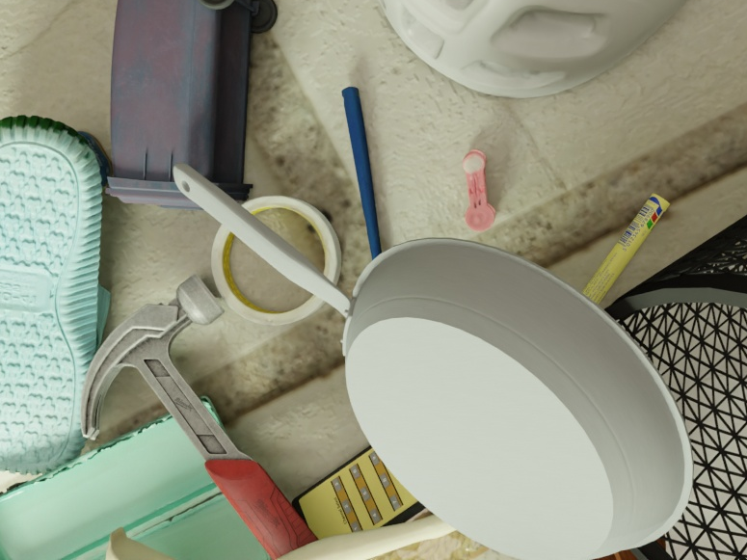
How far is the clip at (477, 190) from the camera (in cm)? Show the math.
Edge pixels: (477, 149), (480, 232)
Actual size ≈ 5.7 cm
Size in pixels = √((480 - 477)² + (232 - 149)²) = 83 px
Focal length ≈ 880 px
Depth = focal length · actual size / size in pixels = 880 · 5.7 / 83 = 60.4 cm
